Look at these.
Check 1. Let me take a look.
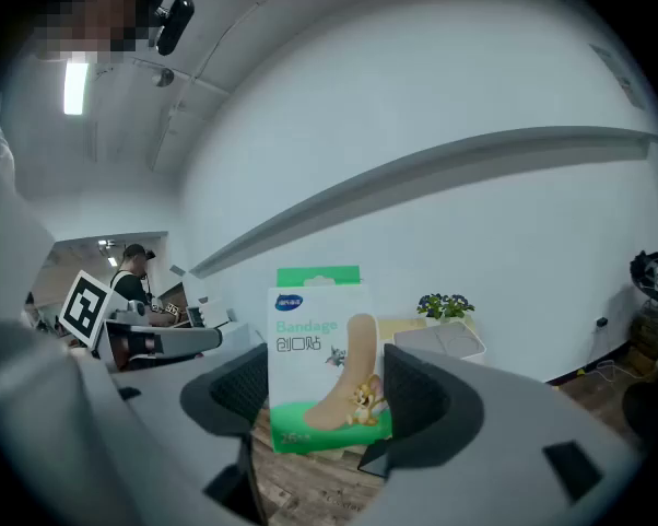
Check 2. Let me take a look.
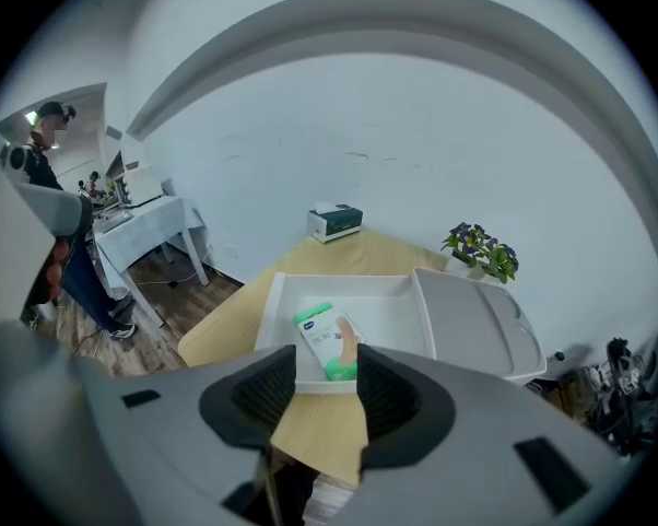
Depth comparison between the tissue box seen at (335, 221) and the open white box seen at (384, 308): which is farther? The tissue box.
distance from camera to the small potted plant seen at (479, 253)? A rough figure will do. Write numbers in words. Thirteen inches.
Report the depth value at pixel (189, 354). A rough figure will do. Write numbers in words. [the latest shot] Seven inches.
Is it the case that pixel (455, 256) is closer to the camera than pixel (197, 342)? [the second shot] No.
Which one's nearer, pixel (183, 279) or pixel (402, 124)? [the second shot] Pixel (402, 124).
